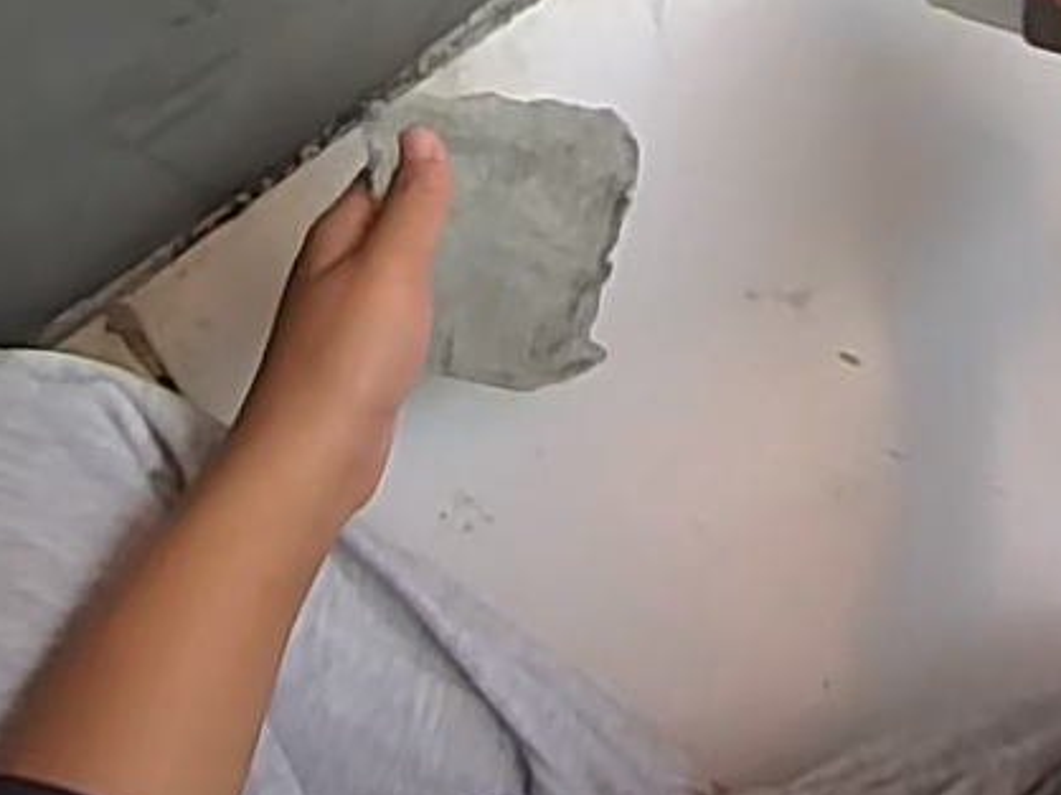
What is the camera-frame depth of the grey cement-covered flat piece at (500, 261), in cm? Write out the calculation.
Edge pixels: (500, 93), (500, 389)
True size across the view ≈ 9.6 cm
Apparent size = 389 - 93 = 296 px
Focal length ≈ 1540 px
Distance = focal length * true size / apparent size = 1540 * 9.6 / 296 = 49.9 cm
